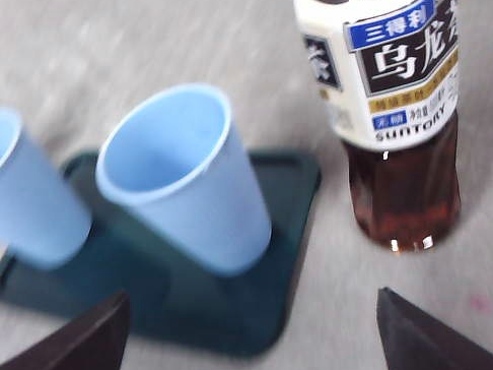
End to end, the blue cup @ x=174, y=163 spans about 11.5cm.
The dark tray appears at a camera distance of 32.0cm.
